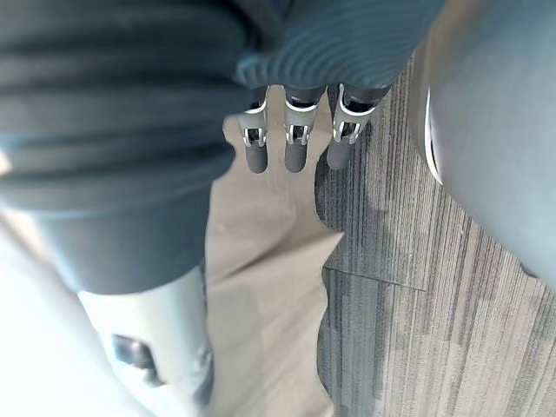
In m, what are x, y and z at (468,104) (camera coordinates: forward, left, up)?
(0.154, -0.116, 0.067)

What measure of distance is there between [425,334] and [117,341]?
0.725 metres

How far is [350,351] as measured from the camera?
754mm

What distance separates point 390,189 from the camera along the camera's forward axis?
22.16 inches

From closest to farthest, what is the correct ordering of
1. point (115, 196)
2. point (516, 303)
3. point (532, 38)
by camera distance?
point (115, 196), point (532, 38), point (516, 303)

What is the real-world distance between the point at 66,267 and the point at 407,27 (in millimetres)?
98

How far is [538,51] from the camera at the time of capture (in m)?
0.115

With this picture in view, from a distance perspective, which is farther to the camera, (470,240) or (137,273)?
(470,240)

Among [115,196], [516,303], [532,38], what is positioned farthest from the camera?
[516,303]

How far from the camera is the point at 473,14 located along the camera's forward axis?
147 millimetres

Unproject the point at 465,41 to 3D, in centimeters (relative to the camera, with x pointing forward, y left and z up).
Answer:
(15.2, -11.4, 10.4)

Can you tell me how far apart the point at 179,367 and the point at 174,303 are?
0.097 ft

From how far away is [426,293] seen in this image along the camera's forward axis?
590 millimetres

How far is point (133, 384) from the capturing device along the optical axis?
0.089 m

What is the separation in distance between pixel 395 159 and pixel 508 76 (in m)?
0.437

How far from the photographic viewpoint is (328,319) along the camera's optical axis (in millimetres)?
759

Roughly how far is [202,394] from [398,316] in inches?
26.03

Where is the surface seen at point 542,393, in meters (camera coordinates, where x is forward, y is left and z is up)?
(0.521, -0.562, -0.362)

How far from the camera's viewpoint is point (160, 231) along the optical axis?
0.061m

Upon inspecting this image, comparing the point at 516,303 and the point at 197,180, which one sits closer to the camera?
the point at 197,180

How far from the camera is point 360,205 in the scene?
0.608 metres

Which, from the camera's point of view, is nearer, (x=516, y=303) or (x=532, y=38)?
(x=532, y=38)

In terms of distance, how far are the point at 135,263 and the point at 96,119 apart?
0.103ft
